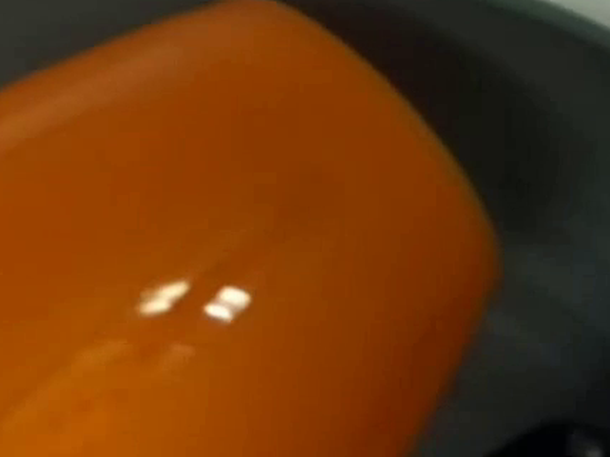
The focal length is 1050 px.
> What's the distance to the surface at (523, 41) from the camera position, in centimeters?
roughly 16.0 cm
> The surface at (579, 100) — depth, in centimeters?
roughly 16.2 cm
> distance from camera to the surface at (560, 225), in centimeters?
roughly 16.6 cm
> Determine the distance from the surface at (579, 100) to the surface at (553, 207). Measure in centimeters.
roughly 1.8 cm
